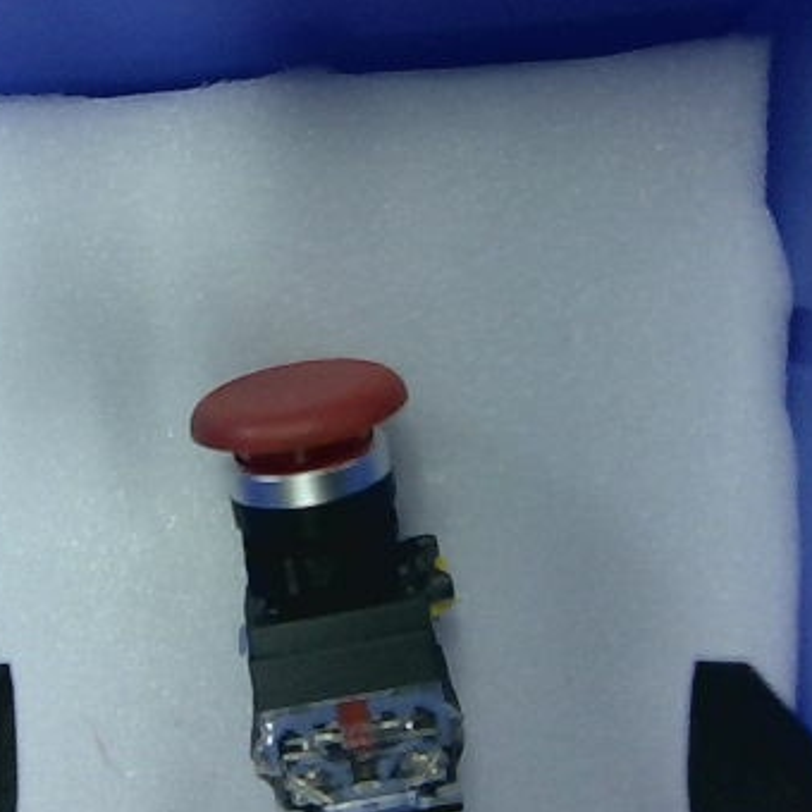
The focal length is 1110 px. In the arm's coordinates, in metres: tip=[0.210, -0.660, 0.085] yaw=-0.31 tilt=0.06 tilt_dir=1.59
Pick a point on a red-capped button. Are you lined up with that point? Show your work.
Red-capped button: at (294, 416)
Going straight down, the gripper lands at: (353, 616)
Error right in the image ≈ -0.009 m
Error up in the image ≈ 0.035 m
Image right, in the arm's axes = (cos(yaw), sin(yaw)) = (cos(-0.31), sin(-0.31)) = (0.952, -0.305)
Image up, in the arm's axes = (-sin(yaw), cos(yaw)) = (0.305, 0.952)
Move = error right * image right + error up * image up = -0.009 * (0.952, -0.305) + 0.035 * (0.305, 0.952) = (0.002, 0.036) m
Target = tip + move = (0.210, -0.660) + (0.002, 0.036) = (0.212, -0.624) m
Length of the move = sqrt(0.002^2 + 0.036^2) = 0.036 m
Lined up (within 0.02 m)? 0.036 >= 0.02, so no
